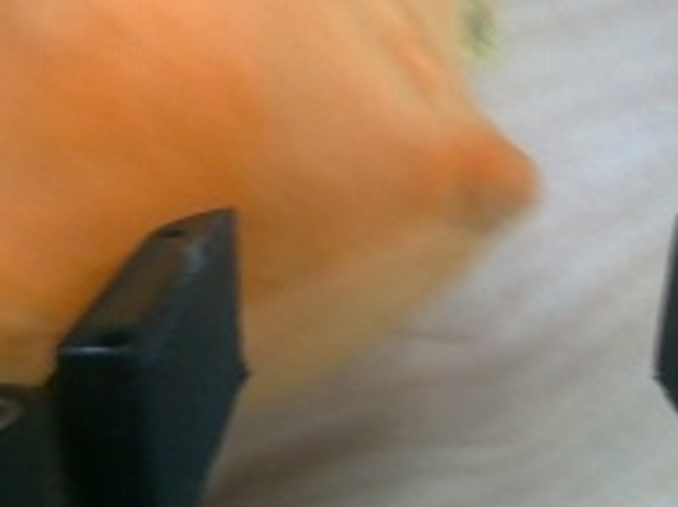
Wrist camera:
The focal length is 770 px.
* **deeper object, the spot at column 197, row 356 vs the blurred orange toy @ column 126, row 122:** The blurred orange toy @ column 126, row 122
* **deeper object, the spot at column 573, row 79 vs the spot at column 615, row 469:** The spot at column 573, row 79
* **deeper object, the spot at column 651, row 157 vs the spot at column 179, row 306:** The spot at column 651, row 157
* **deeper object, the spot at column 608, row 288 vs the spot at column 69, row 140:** The spot at column 608, row 288
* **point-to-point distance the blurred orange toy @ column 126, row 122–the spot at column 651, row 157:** 6.0 inches
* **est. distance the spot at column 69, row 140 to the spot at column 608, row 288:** 5.4 inches
